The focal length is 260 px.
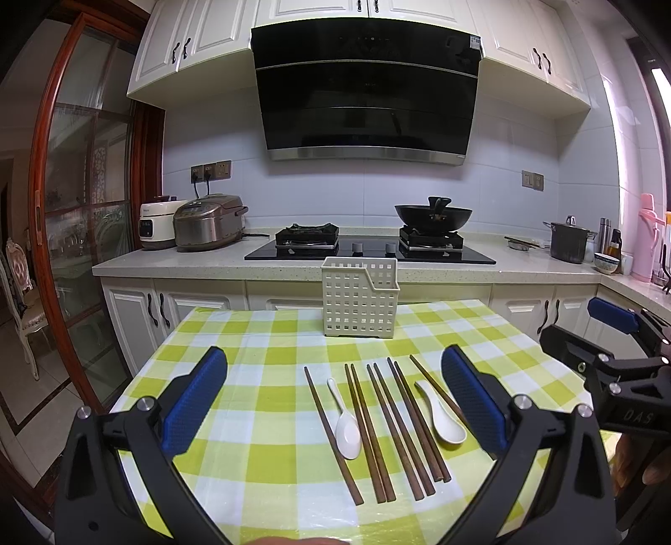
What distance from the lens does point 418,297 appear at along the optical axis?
69.3cm

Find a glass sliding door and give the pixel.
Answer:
[84,218]

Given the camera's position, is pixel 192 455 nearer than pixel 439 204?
Yes

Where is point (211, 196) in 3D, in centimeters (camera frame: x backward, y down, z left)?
(-98.5, -34.1, 52.6)

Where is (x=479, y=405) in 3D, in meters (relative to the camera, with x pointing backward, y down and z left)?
(-0.073, 0.046, -0.052)

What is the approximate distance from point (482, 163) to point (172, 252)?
5.019 ft

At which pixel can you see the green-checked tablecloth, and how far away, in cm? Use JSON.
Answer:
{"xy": [260, 403], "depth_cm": 33.0}

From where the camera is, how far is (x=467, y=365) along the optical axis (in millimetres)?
90

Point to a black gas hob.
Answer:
(369, 247)

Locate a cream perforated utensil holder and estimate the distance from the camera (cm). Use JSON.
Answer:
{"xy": [360, 299], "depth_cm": 48.7}

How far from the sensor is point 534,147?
1.00m

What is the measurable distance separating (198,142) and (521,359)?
162.0cm

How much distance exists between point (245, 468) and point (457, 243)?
0.89m

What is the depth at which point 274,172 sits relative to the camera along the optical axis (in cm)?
118.1

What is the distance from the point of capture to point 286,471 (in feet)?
0.73

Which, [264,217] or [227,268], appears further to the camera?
[264,217]

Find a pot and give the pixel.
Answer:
[567, 243]

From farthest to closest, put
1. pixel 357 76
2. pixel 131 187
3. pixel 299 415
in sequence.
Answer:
pixel 131 187 > pixel 357 76 > pixel 299 415

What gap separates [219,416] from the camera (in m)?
0.29

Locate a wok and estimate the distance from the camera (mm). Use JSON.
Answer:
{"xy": [433, 216], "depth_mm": 801}

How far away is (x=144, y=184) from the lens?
1.15 meters

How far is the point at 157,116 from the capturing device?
1.05m

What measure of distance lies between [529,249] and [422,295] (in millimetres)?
783
